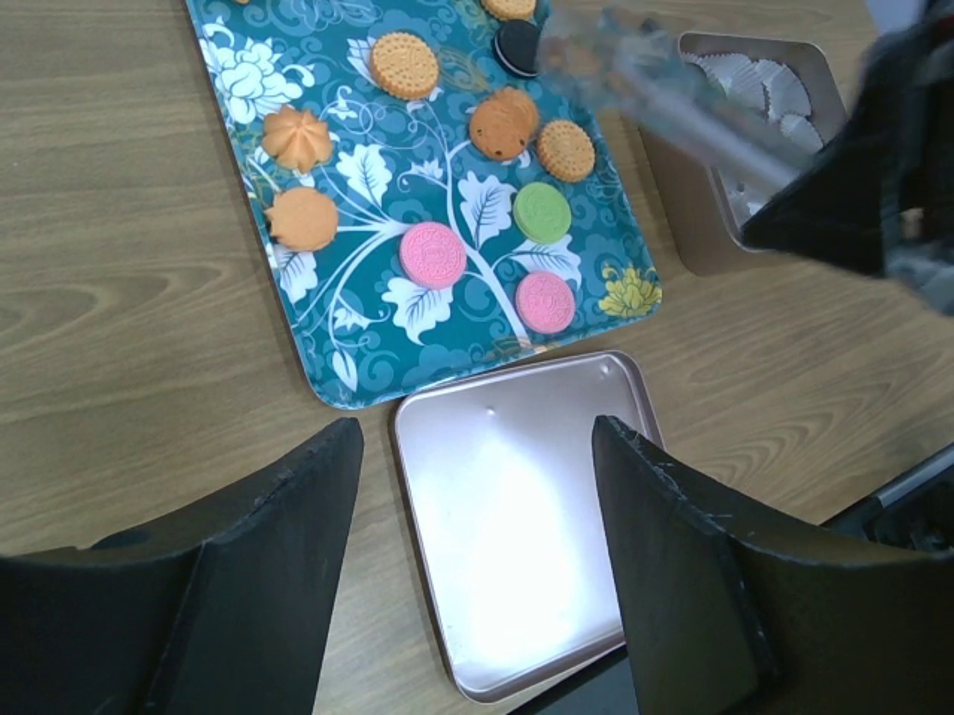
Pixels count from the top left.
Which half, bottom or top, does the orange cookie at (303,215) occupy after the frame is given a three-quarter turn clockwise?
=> Bottom.
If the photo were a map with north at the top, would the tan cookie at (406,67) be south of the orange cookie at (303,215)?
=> No.
